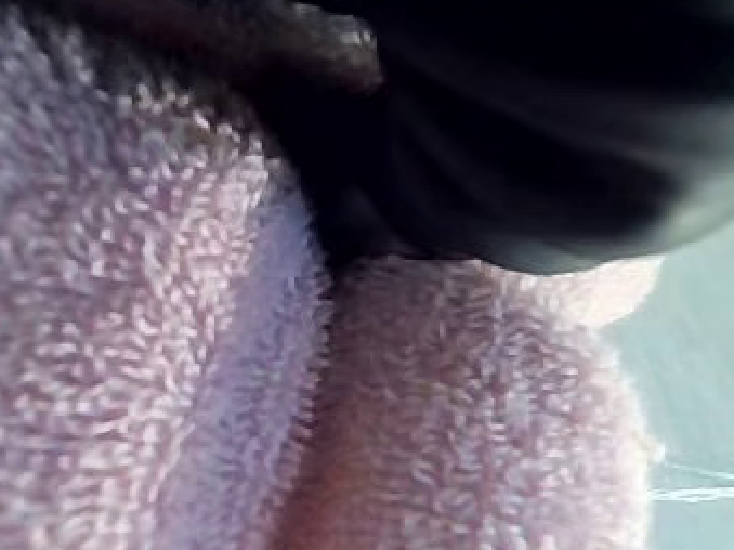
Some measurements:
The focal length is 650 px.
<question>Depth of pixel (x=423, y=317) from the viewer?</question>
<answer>Around 7.6 cm.</answer>
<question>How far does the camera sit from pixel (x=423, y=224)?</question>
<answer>Around 7.5 cm.</answer>
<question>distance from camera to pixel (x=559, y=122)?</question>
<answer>Around 6.7 cm.</answer>
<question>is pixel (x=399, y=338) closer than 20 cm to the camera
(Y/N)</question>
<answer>Y.</answer>
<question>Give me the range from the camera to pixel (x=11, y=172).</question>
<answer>Around 5.9 cm.</answer>
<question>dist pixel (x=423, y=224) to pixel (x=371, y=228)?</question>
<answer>Around 0.6 cm.</answer>
